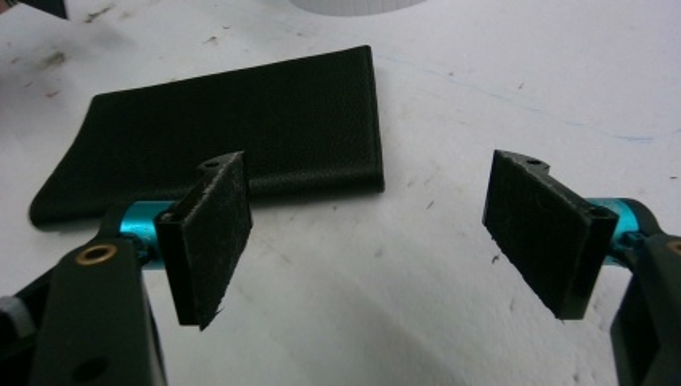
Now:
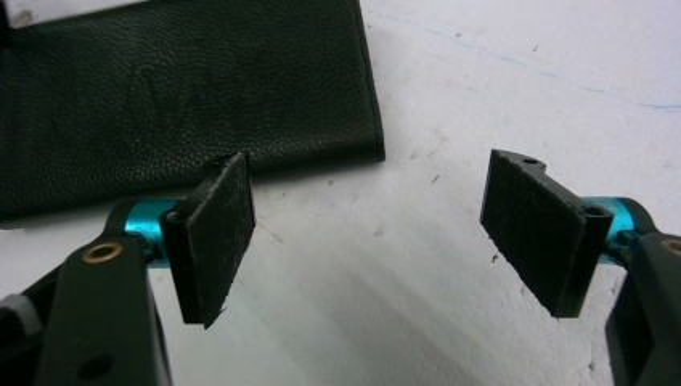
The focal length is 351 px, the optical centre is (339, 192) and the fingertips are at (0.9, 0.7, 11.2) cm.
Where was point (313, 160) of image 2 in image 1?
[319, 186]
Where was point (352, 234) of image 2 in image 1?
[354, 255]
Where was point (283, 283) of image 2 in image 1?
[290, 300]
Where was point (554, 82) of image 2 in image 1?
[538, 117]
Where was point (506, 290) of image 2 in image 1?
[496, 306]
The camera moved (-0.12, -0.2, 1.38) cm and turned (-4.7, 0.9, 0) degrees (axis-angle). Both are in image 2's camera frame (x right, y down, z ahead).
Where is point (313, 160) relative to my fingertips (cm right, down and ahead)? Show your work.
Match in image 1: (319, 186)
Lens distortion: small
Without the rotation = (319, 186) rotated by (4.7, -0.9, 0) degrees = (313, 157)
Shift in y = 157 − 160 = -3 px, too small to triangulate
Depth ≈ 14.4 cm
Right of the camera = (x − centre x) × depth ÷ focal length = (313 − 339) × 14.4 ÷ 351 = -1.1 cm
Down from the camera = (y − centre y) × depth ÷ focal length = (160 − 192) × 14.4 ÷ 351 = -1.3 cm
From the fingertips = (right, down, depth) − fingertips = (-1.1, -1.3, 14.4) − (0.9, 0.7, 11.2) = (-2.0, -2.0, 3.2) cm
Is that point where the fingertips would close? no
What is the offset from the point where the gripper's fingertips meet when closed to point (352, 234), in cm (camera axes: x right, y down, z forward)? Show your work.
Match in image 1: (354, 255)
Lens distortion: small
Without the rotation = (354, 255) rotated by (4.7, -0.9, 0) degrees = (348, 226)
Shift in y = 226 − 234 = -8 px, too small to triangulate
Depth ≈ 14.0 cm
Right of the camera = (x − centre x) × depth ÷ focal length = (352 − 339) × 14.0 ÷ 351 = 0.5 cm
Down from the camera = (y − centre y) × depth ÷ focal length = (234 − 192) × 14.0 ÷ 351 = 1.7 cm
From the fingertips = (right, down, depth) − fingertips = (0.5, 1.7, 14.0) − (0.9, 0.7, 11.2) = (-0.4, 1.0, 2.8) cm
Is that point where the fingertips would close? no
